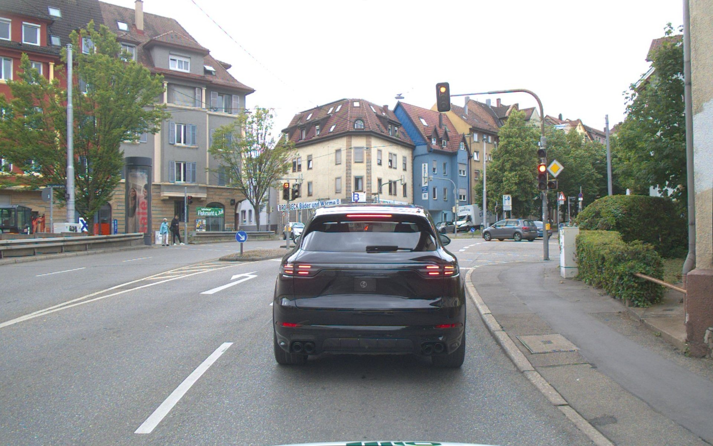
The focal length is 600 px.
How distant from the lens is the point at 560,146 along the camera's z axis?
78.2 m

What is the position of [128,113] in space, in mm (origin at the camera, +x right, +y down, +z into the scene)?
(-10942, -4697, 28012)

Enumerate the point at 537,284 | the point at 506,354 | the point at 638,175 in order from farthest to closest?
the point at 638,175, the point at 537,284, the point at 506,354

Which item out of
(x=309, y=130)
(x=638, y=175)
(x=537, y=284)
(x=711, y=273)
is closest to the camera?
(x=711, y=273)

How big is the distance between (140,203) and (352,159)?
37.7m

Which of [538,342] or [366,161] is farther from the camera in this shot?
[366,161]

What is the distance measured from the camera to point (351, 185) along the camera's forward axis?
2716 inches

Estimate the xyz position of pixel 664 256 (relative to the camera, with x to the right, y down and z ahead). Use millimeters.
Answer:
(4575, 530, 9061)

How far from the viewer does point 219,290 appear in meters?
12.4

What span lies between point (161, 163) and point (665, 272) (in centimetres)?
4956

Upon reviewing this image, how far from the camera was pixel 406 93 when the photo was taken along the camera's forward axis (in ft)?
112

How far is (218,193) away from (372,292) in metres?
52.6

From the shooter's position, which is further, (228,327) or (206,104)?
(206,104)

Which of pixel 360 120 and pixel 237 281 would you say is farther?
pixel 360 120

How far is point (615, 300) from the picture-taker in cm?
954

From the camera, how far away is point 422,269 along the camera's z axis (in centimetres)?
553

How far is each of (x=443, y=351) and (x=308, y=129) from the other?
72159mm

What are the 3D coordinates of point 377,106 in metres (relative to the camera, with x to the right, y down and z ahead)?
(1.89, -13.85, 76.91)

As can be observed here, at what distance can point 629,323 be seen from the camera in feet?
25.4

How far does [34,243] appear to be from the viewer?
2219cm

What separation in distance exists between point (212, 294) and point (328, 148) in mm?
61163

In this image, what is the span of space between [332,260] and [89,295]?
7972mm

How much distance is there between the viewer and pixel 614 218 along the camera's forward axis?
50.5 ft
